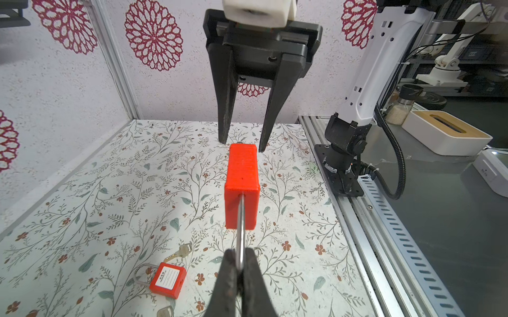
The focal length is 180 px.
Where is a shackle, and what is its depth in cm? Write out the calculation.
Position in the image: (241, 219)
Endpoints: (238, 272), (242, 193)
Size in pixels = √((242 − 238)² + (272 − 193)²) = 79 px
True size ≈ 3.8 cm
Depth = focal length × true size ÷ size in pixels = 180 × 3.8 ÷ 79 = 8.7 cm
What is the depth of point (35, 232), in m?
0.375
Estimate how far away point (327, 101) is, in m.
0.723
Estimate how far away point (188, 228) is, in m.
0.380
